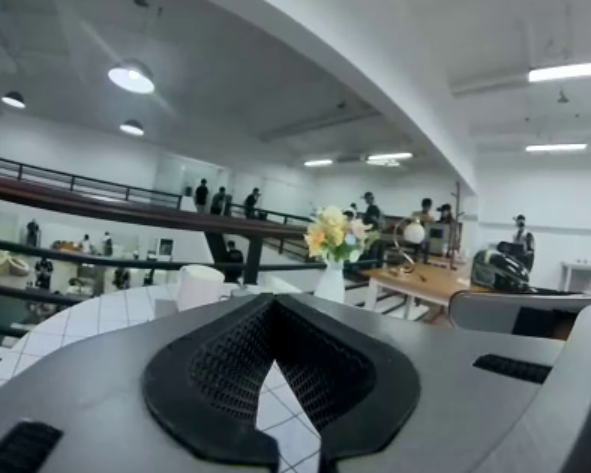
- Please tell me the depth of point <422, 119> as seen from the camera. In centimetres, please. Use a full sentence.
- Seen from the camera, point <422, 119> lies at a depth of 211 cm.
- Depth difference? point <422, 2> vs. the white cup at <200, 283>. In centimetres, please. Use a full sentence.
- Depth-wise, point <422, 2> exceeds the white cup at <200, 283> by 118 cm.
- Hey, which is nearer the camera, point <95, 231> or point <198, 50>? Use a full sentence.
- Looking at point <95, 231> and point <198, 50>, the camera sits closer to point <198, 50>.
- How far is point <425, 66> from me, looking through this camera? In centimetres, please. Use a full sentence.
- The distance between the lens and point <425, 66> is 223 cm.
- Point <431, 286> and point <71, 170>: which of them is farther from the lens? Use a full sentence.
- Of point <431, 286> and point <71, 170>, the one with the larger depth is point <71, 170>.
